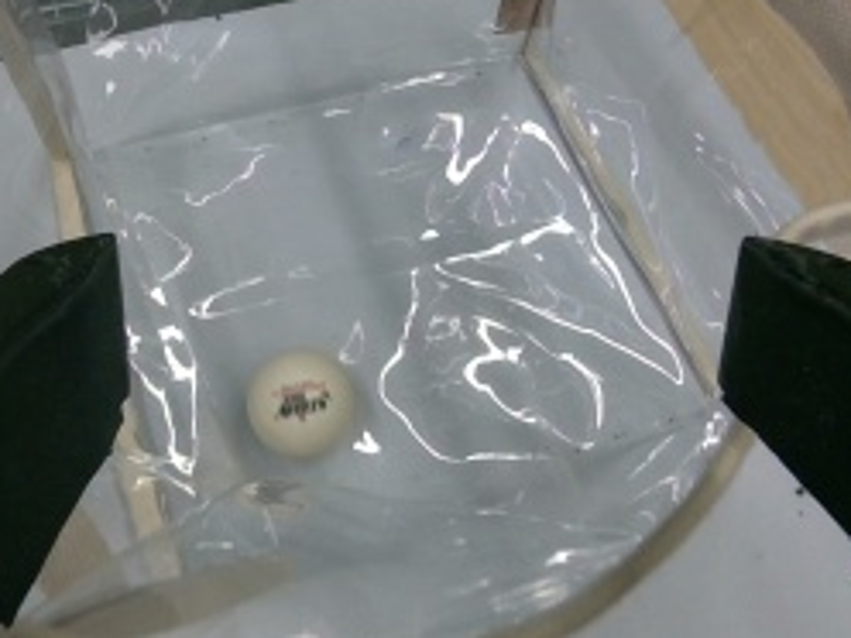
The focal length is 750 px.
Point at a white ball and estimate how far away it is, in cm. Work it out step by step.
Position in the image: (300, 392)
Opposite edges: (264, 367), (339, 442)
Size in the image = sqrt((339 - 264)**2 + (442 - 367)**2) = 106 px
Physical size ~ 4.3 cm
Distance = focal length * physical size / size in the image = 750 * 4.3 / 106 = 30.4 cm
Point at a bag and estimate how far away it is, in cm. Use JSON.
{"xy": [430, 84], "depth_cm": 38.2}
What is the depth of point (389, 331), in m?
0.320
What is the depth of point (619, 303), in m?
0.334
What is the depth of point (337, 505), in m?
0.287
